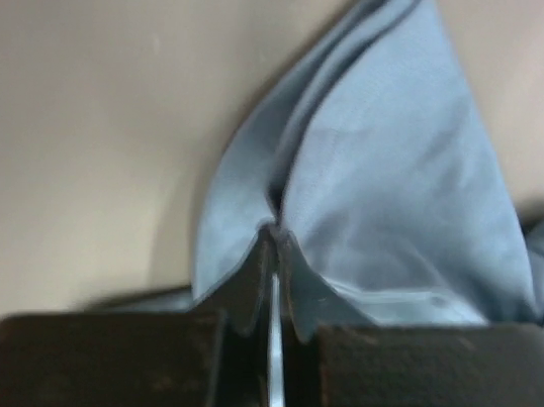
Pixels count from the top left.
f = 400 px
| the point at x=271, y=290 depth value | 3.6 inches. |
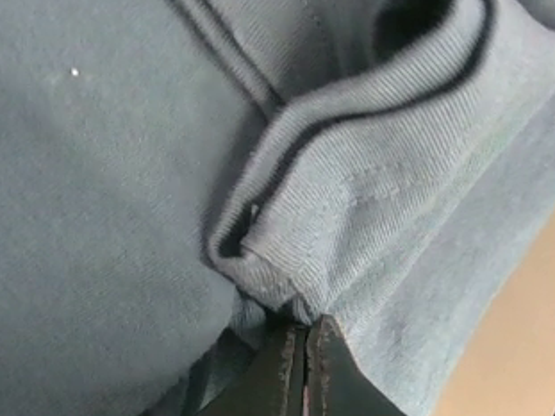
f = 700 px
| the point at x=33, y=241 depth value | 3.9 inches. |
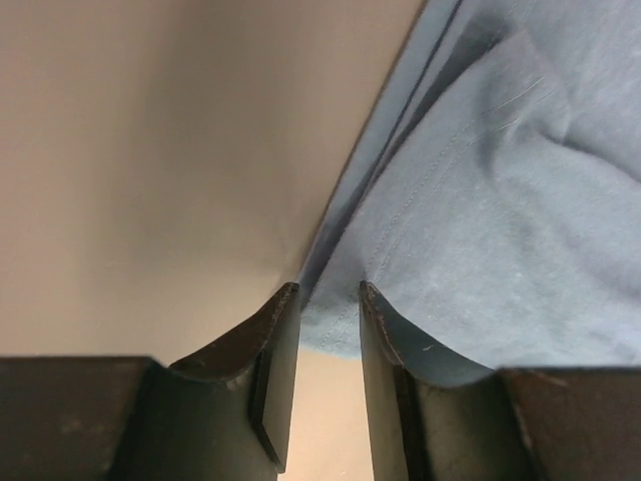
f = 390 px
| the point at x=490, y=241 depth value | 6.3 inches. |
